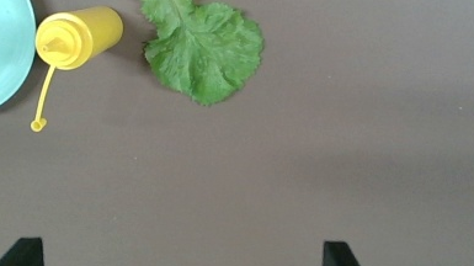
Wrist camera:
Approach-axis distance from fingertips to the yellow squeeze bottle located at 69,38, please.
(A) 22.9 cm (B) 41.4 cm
(A) 22.9 cm
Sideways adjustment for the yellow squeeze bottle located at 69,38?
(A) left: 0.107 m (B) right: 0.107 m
(A) left: 0.107 m
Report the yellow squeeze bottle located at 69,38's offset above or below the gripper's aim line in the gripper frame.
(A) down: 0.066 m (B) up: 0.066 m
(B) up: 0.066 m
